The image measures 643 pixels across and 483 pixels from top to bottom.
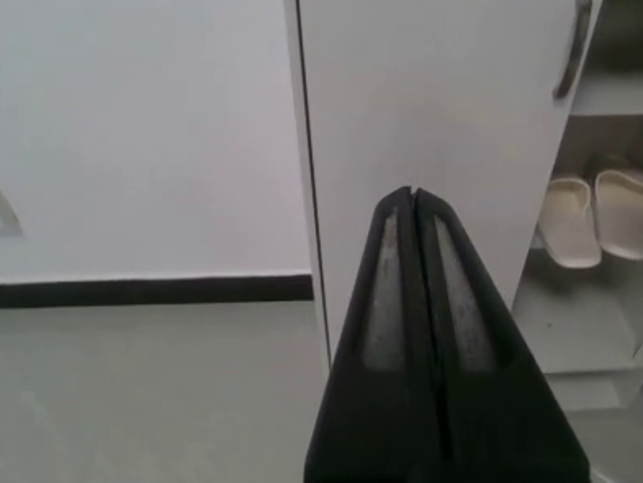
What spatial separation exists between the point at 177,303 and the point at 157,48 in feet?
1.696

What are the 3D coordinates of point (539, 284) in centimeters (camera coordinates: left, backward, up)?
(-37.1, -89.0, -7.2)

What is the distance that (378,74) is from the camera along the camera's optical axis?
0.441 m

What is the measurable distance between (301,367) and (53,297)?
1.632 ft

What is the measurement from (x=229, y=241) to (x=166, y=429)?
0.328 metres

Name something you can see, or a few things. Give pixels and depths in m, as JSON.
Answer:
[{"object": "cream slippers", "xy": [598, 216], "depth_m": 0.693}]

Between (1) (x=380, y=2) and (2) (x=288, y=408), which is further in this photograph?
(2) (x=288, y=408)

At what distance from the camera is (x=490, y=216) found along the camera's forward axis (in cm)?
55.8

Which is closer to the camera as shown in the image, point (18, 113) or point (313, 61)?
point (313, 61)

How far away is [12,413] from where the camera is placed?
3.143ft

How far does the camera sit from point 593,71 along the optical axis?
58.9 cm

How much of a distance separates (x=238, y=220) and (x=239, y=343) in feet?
0.772

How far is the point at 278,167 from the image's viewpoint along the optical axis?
860 millimetres

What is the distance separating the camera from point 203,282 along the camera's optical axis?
1039 millimetres

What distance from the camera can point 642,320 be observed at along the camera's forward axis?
0.767 m

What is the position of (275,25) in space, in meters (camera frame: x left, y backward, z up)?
(0.058, -0.693, 0.277)

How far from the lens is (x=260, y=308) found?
3.500 ft

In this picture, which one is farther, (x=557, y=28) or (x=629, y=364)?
(x=629, y=364)
